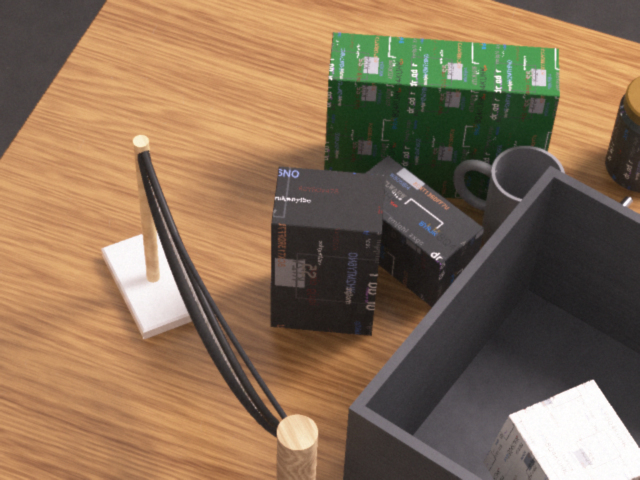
Question: How much distance separates the camera from the point at [553, 408]?
Options: 2.19 meters | 0.77 meters | 1.30 meters | 3.70 meters
Answer: 1.30 meters

Question: Find the depth of the point at [570, 69].
Options: 2.64 meters | 4.11 meters | 1.69 meters | 6.40 meters
Answer: 1.69 meters

Question: How far back from the lens is the box at [325, 250]?
Options: 10.50 meters | 2.73 meters | 1.39 meters | 5.35 meters
Answer: 1.39 meters

Question: Which is further into the scene, the point at [29, 65] or the point at [316, 265]?
Options: the point at [316, 265] | the point at [29, 65]
Answer: the point at [29, 65]

Question: What's farther from the viewpoint: the point at [615, 30] or the point at [518, 357]?
Options: the point at [615, 30] | the point at [518, 357]
Answer: the point at [615, 30]

Question: Can you measure the box at [325, 250] to the point at [615, 30]?
Options: 0.46 meters | 0.79 meters | 2.34 meters | 1.36 meters
Answer: 1.36 meters

Question: From the camera, how far is the point at [524, 458]?
Options: 2.17 meters | 1.29 meters | 6.19 meters | 3.67 meters
Answer: 1.29 meters

